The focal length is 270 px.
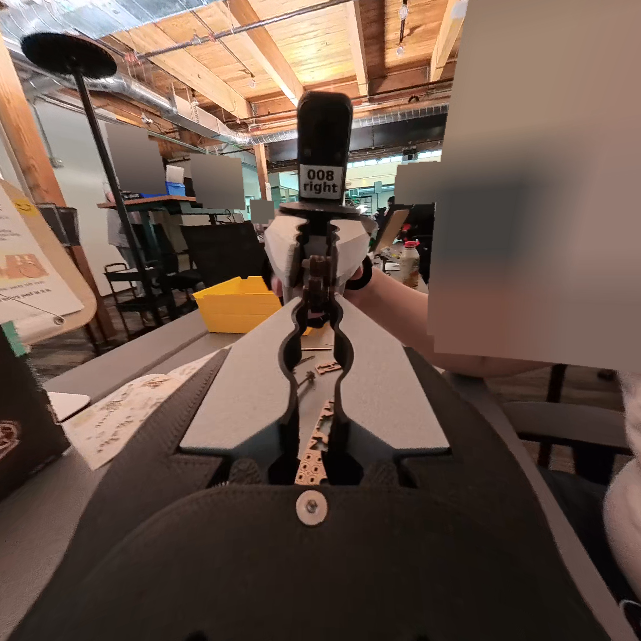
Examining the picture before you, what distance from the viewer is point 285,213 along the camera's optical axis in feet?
0.74

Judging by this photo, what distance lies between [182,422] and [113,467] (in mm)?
16

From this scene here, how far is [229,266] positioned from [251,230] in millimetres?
295

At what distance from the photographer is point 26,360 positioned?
0.29 meters

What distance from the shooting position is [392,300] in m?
0.33

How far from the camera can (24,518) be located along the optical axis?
0.25 m

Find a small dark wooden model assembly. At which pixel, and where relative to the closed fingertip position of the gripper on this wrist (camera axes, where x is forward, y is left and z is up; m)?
[314,277], offset (-0.024, 0.002, 0.006)

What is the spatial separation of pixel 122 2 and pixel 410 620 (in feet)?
11.39

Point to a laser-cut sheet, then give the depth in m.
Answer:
(312, 451), 0.292 m

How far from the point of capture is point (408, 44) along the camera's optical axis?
427.6 cm

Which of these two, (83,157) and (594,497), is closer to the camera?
(594,497)

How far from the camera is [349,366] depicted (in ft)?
0.29

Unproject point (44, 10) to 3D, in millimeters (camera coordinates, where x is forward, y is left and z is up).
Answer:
(2048, 2101, 2363)

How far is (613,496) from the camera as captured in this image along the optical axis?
296 millimetres

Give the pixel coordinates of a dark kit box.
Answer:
(20,416)

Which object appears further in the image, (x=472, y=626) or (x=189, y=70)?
(x=189, y=70)

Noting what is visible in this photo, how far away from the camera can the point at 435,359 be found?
1.209ft

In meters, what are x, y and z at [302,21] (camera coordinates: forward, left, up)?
(3.588, 0.243, 3.994)

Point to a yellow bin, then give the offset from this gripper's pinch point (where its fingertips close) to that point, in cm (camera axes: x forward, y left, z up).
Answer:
(239, 305), offset (46.3, 18.5, 2.0)

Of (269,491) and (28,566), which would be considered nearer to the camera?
(269,491)

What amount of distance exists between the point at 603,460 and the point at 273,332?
0.63 metres

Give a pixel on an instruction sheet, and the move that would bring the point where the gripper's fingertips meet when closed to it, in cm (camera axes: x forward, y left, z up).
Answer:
[121,416], offset (21.7, 27.3, -14.6)
